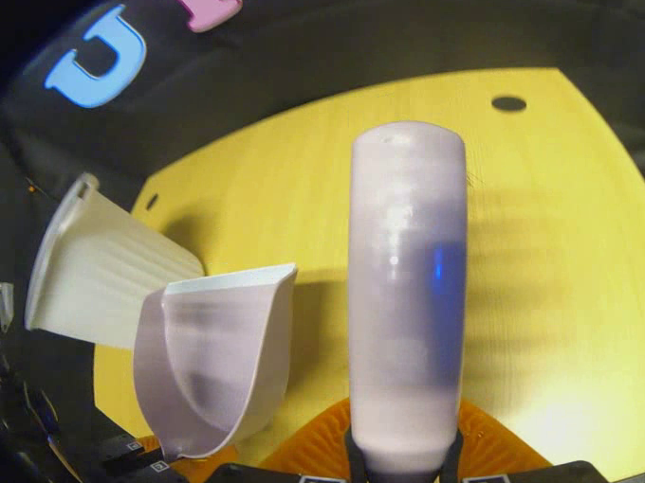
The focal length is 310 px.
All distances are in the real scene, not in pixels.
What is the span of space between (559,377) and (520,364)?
35 millimetres

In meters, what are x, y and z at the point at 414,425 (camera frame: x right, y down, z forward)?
(0.026, 0.065, 0.076)

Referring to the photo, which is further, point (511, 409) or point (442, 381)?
point (511, 409)

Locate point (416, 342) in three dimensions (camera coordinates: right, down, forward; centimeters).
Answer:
(2.6, 3.3, 8.0)

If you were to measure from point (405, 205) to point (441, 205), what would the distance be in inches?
0.43

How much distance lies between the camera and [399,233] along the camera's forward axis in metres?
0.085

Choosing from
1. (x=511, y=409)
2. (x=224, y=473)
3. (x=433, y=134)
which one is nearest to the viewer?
(x=224, y=473)

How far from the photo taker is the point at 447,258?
8.3cm

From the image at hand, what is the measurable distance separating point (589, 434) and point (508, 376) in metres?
0.095

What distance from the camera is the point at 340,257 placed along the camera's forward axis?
11.80 inches

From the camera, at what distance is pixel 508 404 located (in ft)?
0.534

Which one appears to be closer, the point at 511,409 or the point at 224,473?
the point at 224,473

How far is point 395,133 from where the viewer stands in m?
0.091

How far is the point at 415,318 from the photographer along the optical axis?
8.1 cm

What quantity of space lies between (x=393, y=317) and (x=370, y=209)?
37 mm

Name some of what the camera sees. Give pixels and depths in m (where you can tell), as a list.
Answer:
- dustpan (215,366)
- small broom (406,310): 0.081 m
- bin (91,286)

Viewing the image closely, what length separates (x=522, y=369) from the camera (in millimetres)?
171

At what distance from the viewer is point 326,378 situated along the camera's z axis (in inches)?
9.73
